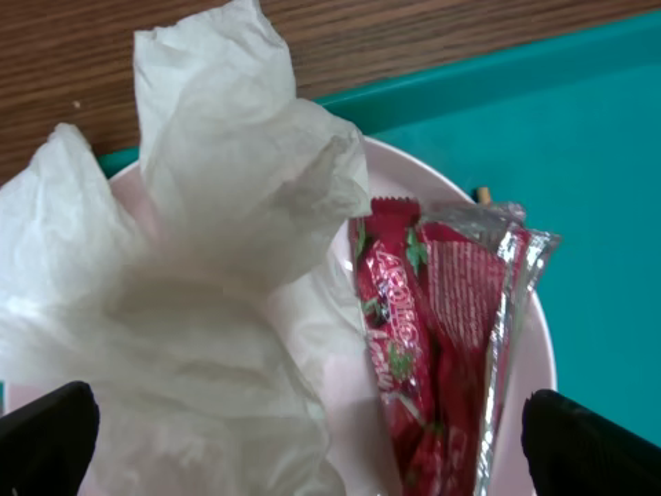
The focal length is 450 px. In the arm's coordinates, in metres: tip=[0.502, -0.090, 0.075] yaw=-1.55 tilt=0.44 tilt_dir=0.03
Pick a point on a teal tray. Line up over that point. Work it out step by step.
Teal tray: at (591, 121)
Going straight down, the gripper lands at: (309, 343)
Error right in the image ≈ 0.105 m
Error up in the image ≈ 0.081 m
Image right, in the arm's axes = (cos(yaw), sin(yaw)) = (cos(-1.55), sin(-1.55)) = (0.021, -1.000)
Image up, in the arm's axes = (-sin(yaw), cos(yaw)) = (1.000, 0.021)
Move = error right * image right + error up * image up = 0.105 * (0.021, -1.000) + 0.081 * (1.000, 0.021) = (0.083, -0.103) m
New position = tip + move = (0.502, -0.090) + (0.083, -0.103) = (0.585, -0.193) m
Distance to move = sqrt(0.083^2 + (-0.103)^2) = 0.132 m
Already lined up (within 0.02 m)? 0.132 >= 0.02, so no
